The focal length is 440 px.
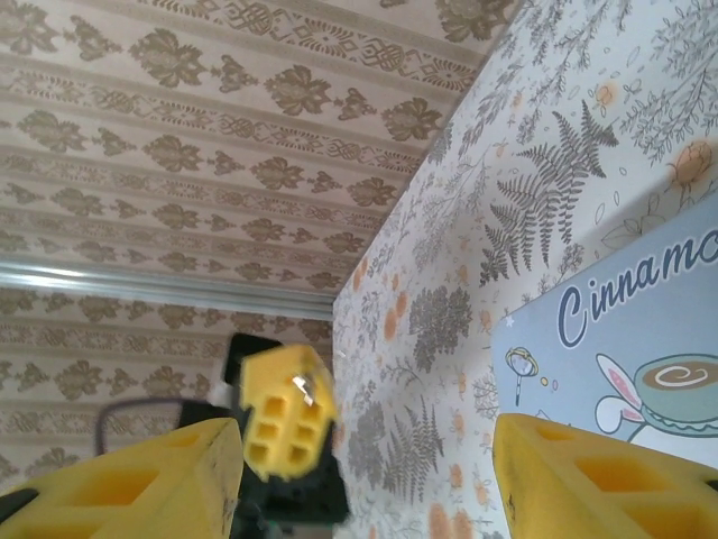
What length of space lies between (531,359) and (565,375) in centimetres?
2.1

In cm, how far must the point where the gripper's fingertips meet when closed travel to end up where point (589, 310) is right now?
11.0

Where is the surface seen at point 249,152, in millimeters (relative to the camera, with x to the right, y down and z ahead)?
(-145, -151, 564)

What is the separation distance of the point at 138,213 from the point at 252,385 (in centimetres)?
55.6

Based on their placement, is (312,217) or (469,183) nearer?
(469,183)

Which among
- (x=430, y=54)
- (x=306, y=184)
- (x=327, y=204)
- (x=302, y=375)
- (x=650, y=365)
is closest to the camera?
(x=650, y=365)

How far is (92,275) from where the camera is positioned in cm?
80.1

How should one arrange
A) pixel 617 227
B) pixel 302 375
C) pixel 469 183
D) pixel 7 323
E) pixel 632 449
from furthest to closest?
pixel 7 323 > pixel 469 183 > pixel 617 227 > pixel 302 375 > pixel 632 449

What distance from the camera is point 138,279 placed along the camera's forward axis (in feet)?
2.694

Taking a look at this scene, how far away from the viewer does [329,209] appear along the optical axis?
2.210 feet

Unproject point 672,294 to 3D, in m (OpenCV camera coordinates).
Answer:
(0.095, 0.008, 0.133)

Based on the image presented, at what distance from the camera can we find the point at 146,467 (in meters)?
0.071

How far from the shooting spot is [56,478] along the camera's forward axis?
0.067 metres

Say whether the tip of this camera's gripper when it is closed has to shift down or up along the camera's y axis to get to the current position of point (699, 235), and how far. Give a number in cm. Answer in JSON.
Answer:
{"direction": "up", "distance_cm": 4.6}

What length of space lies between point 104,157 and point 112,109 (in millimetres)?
91

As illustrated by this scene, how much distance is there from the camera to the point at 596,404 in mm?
154

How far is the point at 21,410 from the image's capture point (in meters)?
0.696

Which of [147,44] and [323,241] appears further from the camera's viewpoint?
[323,241]

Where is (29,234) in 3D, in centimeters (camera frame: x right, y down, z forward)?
(-54.0, -5.7, 70.3)

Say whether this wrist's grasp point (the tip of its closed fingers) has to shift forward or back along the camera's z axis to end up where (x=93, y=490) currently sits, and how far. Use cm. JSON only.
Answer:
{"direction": "back", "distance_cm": 2.6}

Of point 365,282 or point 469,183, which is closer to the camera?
point 469,183

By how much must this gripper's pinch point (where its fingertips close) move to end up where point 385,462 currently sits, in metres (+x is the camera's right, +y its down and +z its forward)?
(0.026, 0.193, 0.424)

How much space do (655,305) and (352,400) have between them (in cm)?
57.2

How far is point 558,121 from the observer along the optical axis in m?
0.306

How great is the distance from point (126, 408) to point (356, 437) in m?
0.412

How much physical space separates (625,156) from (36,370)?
0.880m

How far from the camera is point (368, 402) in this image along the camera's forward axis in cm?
60.0
